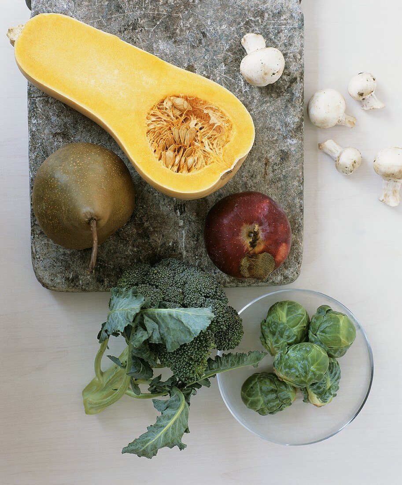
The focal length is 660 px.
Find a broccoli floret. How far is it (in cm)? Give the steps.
Position in the image: (187, 295)
Edge pixels: (156, 263), (212, 349)
Span in pixels = √((212 - 156)² + (349 - 263)²) = 103 px
Physical span ≈ 8.7 cm
Distance from the camera = focal length · physical span / span in pixels = 660 · 8.7 / 103 = 55.7 cm
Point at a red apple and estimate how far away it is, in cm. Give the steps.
Position in the image: (247, 236)
Edge pixels: (212, 207), (281, 263)
Span in pixels = √((281 - 212)² + (263 - 207)²) = 89 px
Physical span ≈ 7.6 cm
Distance from the camera = focal length · physical span / span in pixels = 660 · 7.6 / 89 = 56.4 cm
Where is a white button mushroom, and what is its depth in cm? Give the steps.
Position in the image: (260, 61)
Edge pixels: (248, 33), (270, 83)
Span in pixels = √((270 - 248)² + (83 - 33)²) = 55 px
Physical span ≈ 4.9 cm
Distance from the camera = focal length · physical span / span in pixels = 660 · 4.9 / 55 = 58.8 cm
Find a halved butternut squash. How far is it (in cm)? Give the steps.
Position in the image: (139, 105)
Edge pixels: (21, 29), (238, 166)
Span in pixels = √((238 - 21)² + (166 - 29)²) = 257 px
Physical span ≈ 21.4 cm
Distance from the camera = focal length · physical span / span in pixels = 660 · 21.4 / 257 = 55.0 cm
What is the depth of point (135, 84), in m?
0.551
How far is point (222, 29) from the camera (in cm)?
60.4
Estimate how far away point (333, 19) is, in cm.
63.5
